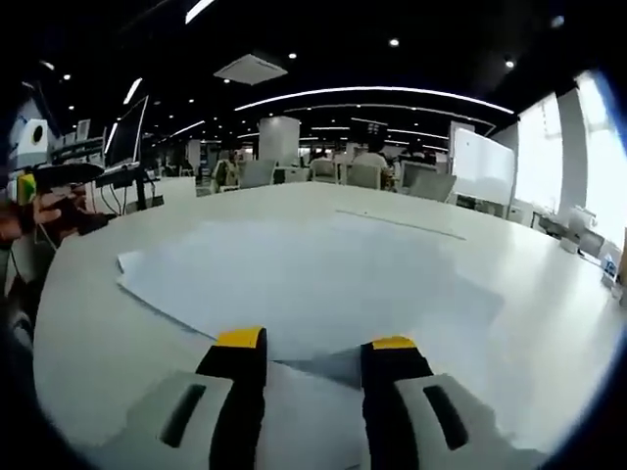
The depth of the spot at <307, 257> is 23.5 centimeters.
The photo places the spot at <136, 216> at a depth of 37.4 centimeters.
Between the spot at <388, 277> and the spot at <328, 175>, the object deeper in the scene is the spot at <328, 175>.
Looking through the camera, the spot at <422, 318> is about 13.6 centimeters away.
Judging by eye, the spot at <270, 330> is 12.5 centimeters from the camera.
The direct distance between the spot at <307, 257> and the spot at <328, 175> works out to 354.7 centimeters.
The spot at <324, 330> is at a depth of 12.8 centimeters.
